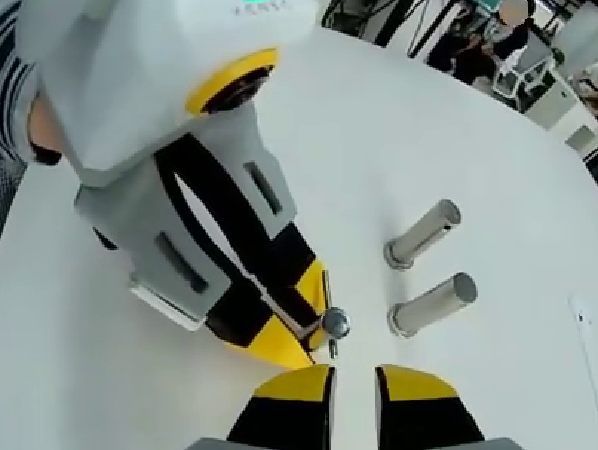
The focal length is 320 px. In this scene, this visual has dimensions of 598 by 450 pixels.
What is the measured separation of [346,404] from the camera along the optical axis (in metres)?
0.160

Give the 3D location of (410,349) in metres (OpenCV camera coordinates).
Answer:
(0.073, 0.085, 0.191)

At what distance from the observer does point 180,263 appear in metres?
0.107

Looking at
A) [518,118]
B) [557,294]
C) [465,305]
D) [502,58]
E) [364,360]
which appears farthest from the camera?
[502,58]

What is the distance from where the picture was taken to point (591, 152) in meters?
2.414

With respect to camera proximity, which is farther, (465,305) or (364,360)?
(364,360)

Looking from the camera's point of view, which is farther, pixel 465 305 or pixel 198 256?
pixel 465 305

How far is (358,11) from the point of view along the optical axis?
6.442ft

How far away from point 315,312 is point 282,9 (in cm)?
12.3

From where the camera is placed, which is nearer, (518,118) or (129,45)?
(129,45)

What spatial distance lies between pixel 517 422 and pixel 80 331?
0.321 m

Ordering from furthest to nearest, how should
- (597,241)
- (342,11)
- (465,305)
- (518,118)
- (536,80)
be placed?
(536,80), (342,11), (518,118), (597,241), (465,305)

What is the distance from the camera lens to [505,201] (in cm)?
33.1

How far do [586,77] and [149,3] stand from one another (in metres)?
5.109

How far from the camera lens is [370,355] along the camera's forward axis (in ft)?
0.596

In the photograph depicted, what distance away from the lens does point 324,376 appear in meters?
0.099

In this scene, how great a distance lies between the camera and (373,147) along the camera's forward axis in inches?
11.42

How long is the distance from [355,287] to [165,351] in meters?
0.127

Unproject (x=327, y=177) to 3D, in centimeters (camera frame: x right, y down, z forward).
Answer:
(2.2, -3.8, 24.9)

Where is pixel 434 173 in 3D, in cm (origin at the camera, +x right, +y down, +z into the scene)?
(14.0, -5.5, 30.3)

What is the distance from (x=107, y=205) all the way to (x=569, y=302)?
0.454 m

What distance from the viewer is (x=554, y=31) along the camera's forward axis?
3.185 metres

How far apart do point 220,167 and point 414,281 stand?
16.8cm
